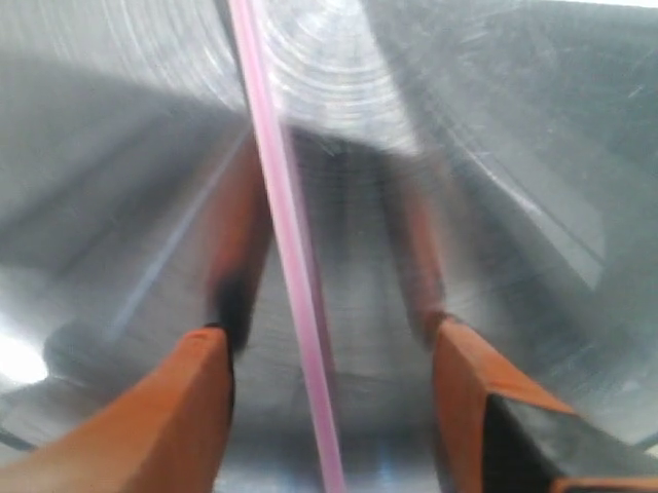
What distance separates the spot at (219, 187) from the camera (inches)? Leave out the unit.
4.2

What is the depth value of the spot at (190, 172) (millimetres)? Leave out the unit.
105

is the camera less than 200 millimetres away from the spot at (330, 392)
Yes.

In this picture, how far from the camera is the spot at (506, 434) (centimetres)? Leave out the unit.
7.6

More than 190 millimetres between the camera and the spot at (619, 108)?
No.

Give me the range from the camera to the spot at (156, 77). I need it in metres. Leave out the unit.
0.098

